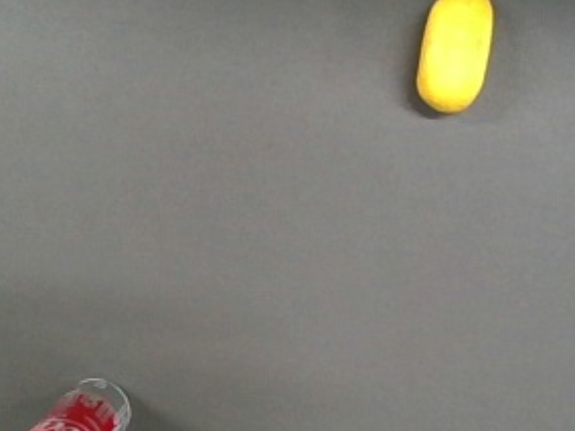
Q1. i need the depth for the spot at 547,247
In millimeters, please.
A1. about 573 millimeters

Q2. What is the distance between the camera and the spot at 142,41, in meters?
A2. about 0.562 meters

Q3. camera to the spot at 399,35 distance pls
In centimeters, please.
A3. about 55.5 centimeters

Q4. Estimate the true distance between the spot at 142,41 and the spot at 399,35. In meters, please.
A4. about 0.179 meters

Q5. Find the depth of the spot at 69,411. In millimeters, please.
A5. about 536 millimeters

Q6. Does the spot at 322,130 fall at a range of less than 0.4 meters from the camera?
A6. no

